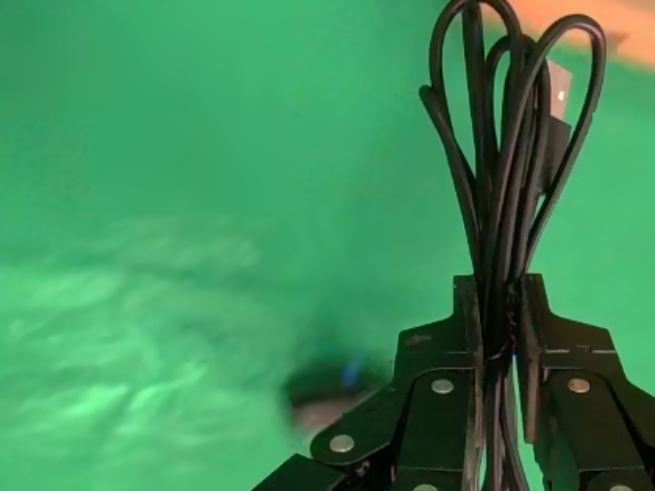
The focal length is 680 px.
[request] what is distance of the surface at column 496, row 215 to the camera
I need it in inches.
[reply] 6 inches.
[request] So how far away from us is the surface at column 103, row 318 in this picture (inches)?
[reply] 14 inches.
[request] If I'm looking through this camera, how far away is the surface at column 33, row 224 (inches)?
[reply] 14 inches.
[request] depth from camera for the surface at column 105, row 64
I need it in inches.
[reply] 14 inches.
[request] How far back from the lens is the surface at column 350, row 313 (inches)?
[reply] 14 inches.
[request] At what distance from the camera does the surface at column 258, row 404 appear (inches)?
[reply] 14 inches.
